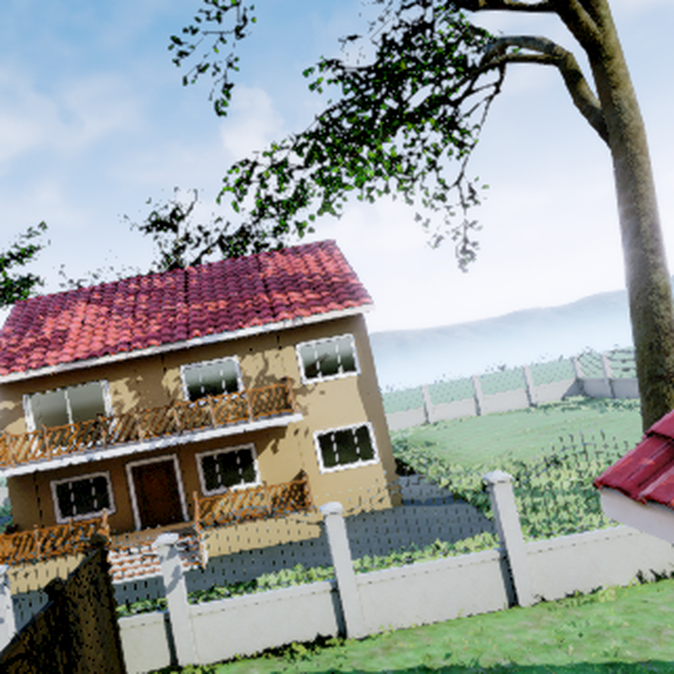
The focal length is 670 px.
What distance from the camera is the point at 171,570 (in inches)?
480

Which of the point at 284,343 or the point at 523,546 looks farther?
the point at 284,343

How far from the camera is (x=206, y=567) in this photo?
19.2m

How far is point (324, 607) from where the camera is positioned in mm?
12683

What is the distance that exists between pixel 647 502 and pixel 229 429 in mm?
15825

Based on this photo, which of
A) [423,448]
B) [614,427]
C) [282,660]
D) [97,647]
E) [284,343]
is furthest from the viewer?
[423,448]

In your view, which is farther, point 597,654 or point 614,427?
point 614,427

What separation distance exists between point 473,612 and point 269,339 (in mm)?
11984

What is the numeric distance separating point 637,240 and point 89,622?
53.5 feet

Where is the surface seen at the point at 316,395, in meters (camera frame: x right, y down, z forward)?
(-0.89, 1.98, 22.97)

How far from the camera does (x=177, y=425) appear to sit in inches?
765

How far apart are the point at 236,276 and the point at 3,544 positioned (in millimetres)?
12634

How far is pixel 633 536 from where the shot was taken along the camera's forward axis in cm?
1352

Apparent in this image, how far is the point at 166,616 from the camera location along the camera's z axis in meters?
12.3

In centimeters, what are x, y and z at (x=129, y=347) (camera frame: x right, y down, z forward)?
(-707, 37, 2174)

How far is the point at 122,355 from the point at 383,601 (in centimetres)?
1252

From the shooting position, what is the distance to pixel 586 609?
12.5m

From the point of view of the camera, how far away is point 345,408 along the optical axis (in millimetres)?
23077

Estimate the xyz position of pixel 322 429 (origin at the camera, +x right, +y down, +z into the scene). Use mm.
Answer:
(-678, 3101, 22934)

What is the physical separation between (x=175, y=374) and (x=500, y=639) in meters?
13.9

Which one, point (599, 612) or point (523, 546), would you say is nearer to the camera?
point (599, 612)

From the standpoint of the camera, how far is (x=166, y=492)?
22178 millimetres

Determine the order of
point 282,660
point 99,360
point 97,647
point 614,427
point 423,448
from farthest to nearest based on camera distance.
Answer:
point 423,448
point 614,427
point 99,360
point 282,660
point 97,647
